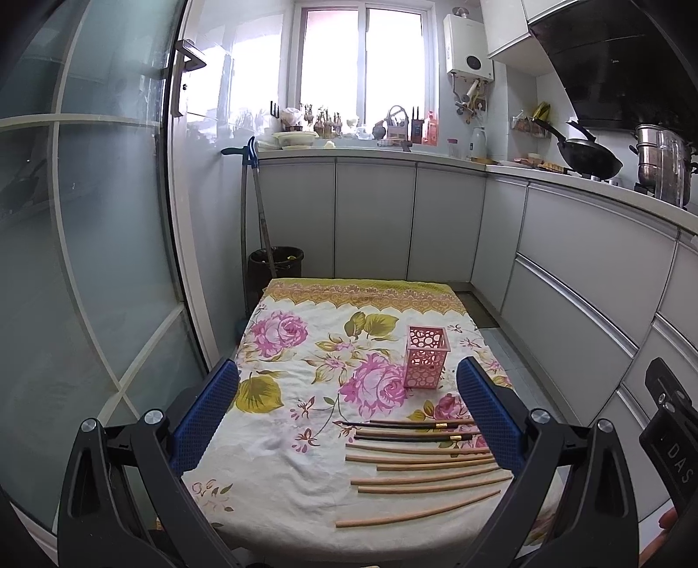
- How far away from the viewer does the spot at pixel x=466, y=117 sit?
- 1.540 meters
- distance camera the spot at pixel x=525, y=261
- 0.960 meters
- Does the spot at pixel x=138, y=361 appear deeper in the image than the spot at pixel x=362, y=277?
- no
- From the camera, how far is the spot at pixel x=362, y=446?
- 0.370 meters
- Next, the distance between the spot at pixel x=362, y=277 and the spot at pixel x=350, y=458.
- 1.184 meters
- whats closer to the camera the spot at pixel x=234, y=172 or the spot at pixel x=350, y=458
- the spot at pixel x=350, y=458
